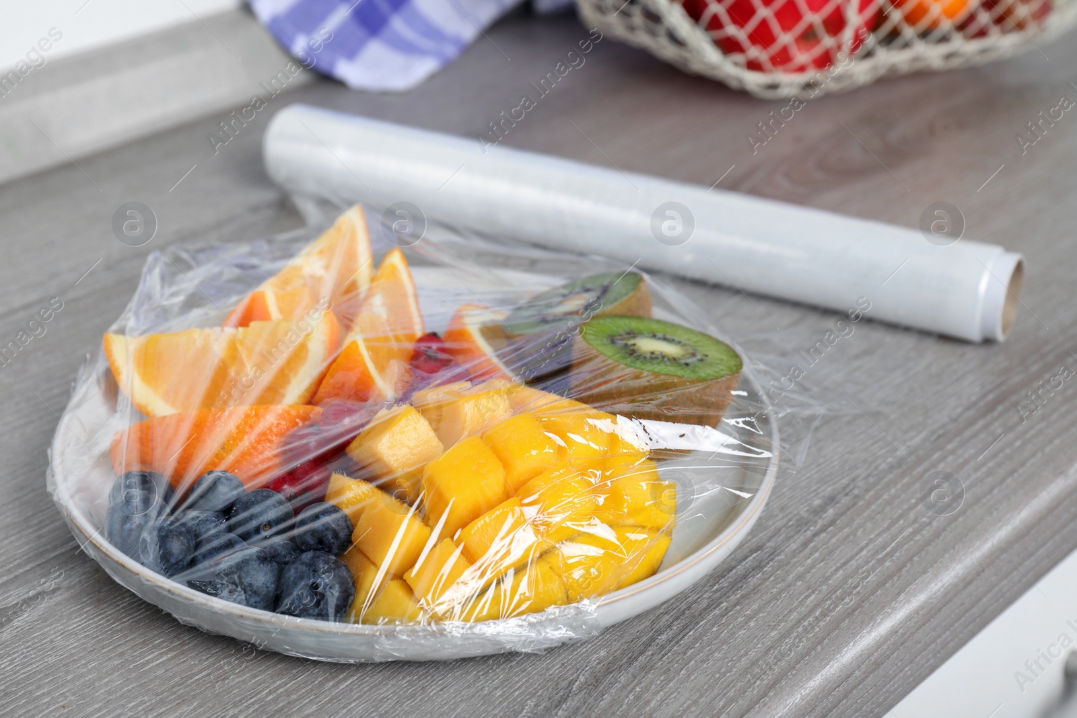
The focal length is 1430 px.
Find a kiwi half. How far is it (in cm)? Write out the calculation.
Pixel: (653, 371)
Endpoints: (573, 355), (737, 383)
Apparent span = √((737 - 573)² + (383 - 355)²) = 166 px
Actual span ≈ 5.1 cm
Distance = focal length · actual span / apparent span = 1430 · 5.1 / 166 = 43.9 cm
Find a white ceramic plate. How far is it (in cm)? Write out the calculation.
Pixel: (689, 556)
Endpoints: (81, 545), (748, 529)
Apparent span = √((748 - 81)² + (545 - 529)²) = 667 px
Actual span ≈ 18.9 cm
Distance = focal length · actual span / apparent span = 1430 · 18.9 / 667 = 40.5 cm
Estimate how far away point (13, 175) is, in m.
0.706
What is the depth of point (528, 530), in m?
0.394
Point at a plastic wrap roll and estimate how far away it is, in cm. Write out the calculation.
Pixel: (651, 223)
Endpoints: (264, 142), (1012, 298)
Apparent span = √((1012 - 264)² + (298 - 142)²) = 764 px
Actual span ≈ 31.1 cm
Distance = focal length · actual span / apparent span = 1430 · 31.1 / 764 = 58.2 cm
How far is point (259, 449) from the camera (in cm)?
41.8
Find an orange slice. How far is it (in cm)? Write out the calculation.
Pixel: (223, 365)
Endpoints: (113, 376), (335, 352)
Apparent span = √((335 - 113)² + (376 - 352)²) = 223 px
Actual span ≈ 7.0 cm
Distance = focal length · actual span / apparent span = 1430 · 7.0 / 223 = 44.9 cm
